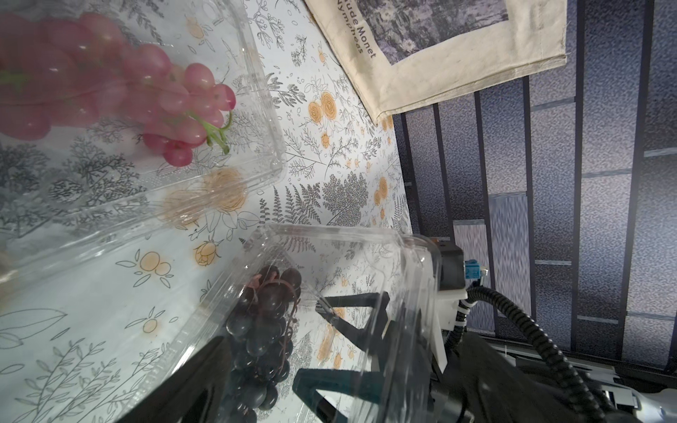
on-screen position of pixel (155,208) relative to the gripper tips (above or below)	above
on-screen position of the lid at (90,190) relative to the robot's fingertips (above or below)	above
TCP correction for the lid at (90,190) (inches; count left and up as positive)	+6.1, +1.3
